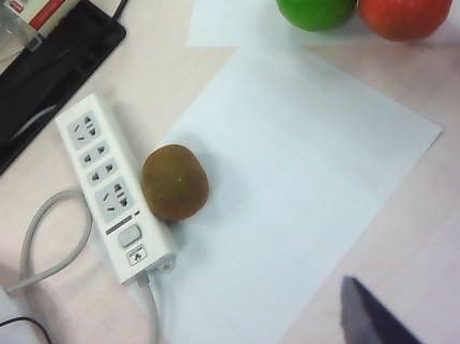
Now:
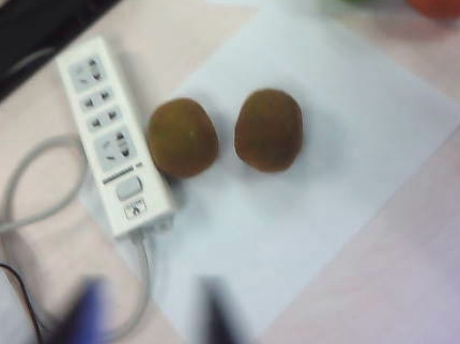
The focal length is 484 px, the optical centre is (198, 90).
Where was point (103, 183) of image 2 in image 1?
[106, 233]
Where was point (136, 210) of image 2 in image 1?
[138, 257]
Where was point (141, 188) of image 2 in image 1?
[141, 235]
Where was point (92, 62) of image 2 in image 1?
[87, 119]
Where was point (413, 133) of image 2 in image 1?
[389, 153]
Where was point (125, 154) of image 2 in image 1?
[124, 204]
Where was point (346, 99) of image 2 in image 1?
[324, 127]
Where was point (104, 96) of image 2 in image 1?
[100, 150]
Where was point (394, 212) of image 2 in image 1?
[378, 232]
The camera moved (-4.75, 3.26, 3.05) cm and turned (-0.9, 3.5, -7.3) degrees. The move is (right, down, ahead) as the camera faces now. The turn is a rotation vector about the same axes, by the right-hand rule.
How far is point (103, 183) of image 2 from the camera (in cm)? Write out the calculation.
Same point in image 1: (106, 233)
Lens distortion: small
With the camera's turn undone = (106, 233) rotated by (0.9, -3.5, 7.3) degrees = (58, 212)
Parallax in x = 58 - 103 = -45 px
Pixels from centre = 58 - 198 = -140 px
Depth = (focal length * move right - pixels from centre * move ahead) / parallax = (484 * (-4.75) - (-140) * 3.05) / (-45) = (-2299 - (-427)) / (-45) = -1872 / (-45) = 41.6 cm
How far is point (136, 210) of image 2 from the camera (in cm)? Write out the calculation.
Same point in image 1: (138, 257)
Lens distortion: small
With the camera's turn undone = (138, 257) rotated by (0.9, -3.5, 7.3) degrees = (88, 239)
Parallax in x = 88 - 136 = -48 px
Pixels from centre = 88 - 198 = -110 px
Depth = (focal length * move right - pixels from centre * move ahead) / parallax = (484 * (-4.75) - (-110) * 3.05) / (-48) = (-2299 - (-335.5)) / (-48) = -1963.5 / (-48) = 40.9 cm
